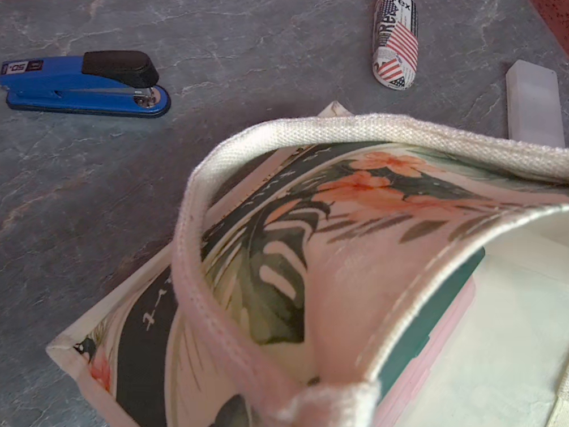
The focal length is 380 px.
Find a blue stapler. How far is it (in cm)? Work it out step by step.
Location: (99, 82)
Endpoints: (83, 113), (86, 53)
Apparent size = √((86 − 83)² + (113 − 53)²) = 60 px
True size ≈ 5.9 cm
Distance from the camera = focal length × true size ÷ apparent size = 380 × 5.9 ÷ 60 = 37.4 cm
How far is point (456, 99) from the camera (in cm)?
54.6
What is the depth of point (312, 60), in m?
0.513
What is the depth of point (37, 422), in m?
0.306
